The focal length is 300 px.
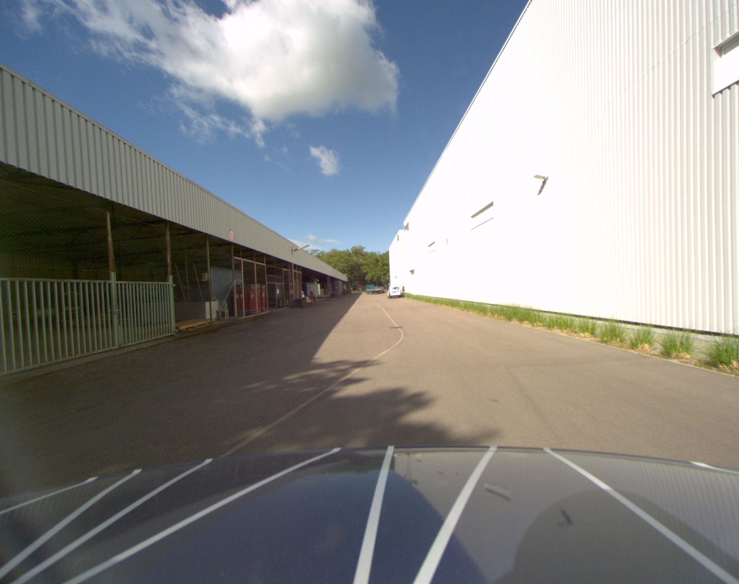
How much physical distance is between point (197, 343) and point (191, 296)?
8.01 metres

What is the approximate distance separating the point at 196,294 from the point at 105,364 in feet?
33.6

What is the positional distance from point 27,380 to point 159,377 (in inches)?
91.3

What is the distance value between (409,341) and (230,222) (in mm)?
10497

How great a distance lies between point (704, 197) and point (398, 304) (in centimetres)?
2270

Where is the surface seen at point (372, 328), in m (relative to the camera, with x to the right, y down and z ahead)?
(0.19, 1.59, 13.13)

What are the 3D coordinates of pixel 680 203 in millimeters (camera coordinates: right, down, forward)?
(7833, -2220, 7056)

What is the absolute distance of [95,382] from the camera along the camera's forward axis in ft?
20.6

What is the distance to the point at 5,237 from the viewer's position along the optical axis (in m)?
15.7

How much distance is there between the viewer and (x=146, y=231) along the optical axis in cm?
1769

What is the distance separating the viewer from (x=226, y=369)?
23.0 ft

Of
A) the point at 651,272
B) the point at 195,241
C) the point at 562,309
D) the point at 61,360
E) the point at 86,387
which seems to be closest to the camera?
the point at 86,387

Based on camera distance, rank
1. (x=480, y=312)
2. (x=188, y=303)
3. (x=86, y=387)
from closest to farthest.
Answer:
(x=86, y=387), (x=480, y=312), (x=188, y=303)

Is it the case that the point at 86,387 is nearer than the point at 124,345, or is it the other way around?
the point at 86,387

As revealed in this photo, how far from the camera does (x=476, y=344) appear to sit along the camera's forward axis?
27.6 ft

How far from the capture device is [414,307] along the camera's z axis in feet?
78.4

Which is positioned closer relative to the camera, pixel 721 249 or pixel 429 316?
pixel 721 249

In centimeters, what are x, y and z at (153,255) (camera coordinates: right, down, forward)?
(-1697, -285, 2556)

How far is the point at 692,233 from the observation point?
684cm

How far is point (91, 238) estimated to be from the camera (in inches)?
616

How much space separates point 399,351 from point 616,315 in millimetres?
7275

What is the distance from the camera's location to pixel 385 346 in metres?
9.07

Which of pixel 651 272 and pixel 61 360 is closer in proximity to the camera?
pixel 61 360
